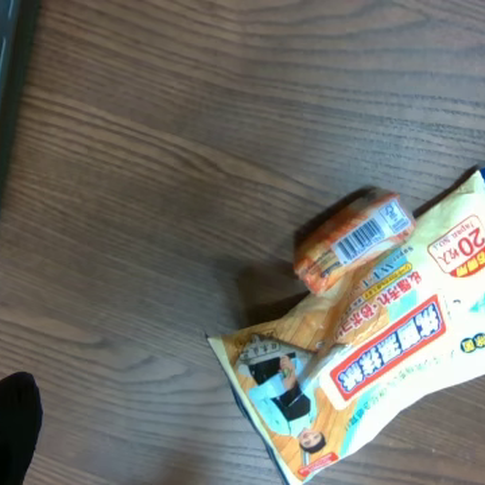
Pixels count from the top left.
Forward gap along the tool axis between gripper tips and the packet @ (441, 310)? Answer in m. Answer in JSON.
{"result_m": 0.164}
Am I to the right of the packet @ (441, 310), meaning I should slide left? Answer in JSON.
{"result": false}
